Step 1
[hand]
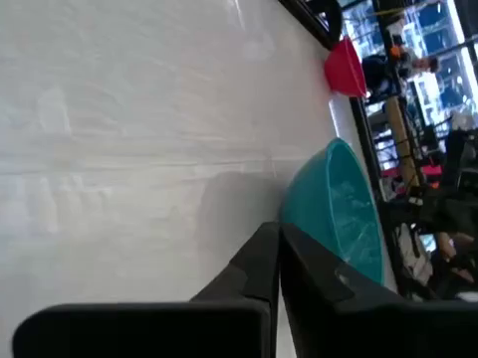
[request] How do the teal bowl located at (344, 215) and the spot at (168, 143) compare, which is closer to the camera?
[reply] The spot at (168, 143)
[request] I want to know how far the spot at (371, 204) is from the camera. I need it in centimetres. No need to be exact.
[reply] 36 cm
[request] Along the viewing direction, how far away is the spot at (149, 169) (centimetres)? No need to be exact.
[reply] 18 cm
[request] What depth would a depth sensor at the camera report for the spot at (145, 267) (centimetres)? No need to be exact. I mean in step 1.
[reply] 16 cm
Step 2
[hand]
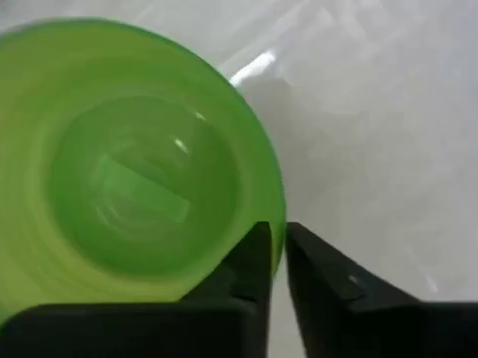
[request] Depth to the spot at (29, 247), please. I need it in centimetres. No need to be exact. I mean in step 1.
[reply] 12 cm
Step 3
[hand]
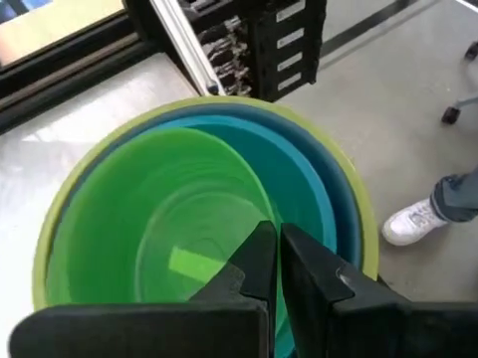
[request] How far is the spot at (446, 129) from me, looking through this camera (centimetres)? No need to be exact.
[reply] 114 cm
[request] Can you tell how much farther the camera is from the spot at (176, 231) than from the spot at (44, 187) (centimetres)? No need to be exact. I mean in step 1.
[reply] 6 cm
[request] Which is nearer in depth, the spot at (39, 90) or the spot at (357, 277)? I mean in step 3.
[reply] The spot at (357, 277)
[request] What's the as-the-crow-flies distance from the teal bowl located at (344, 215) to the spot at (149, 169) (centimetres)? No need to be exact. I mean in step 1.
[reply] 24 cm
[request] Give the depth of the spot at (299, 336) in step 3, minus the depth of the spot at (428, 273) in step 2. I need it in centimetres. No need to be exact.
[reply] -7 cm
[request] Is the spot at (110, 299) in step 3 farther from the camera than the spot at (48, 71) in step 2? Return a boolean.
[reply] True
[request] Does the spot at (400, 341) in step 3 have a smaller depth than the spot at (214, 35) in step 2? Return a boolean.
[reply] True
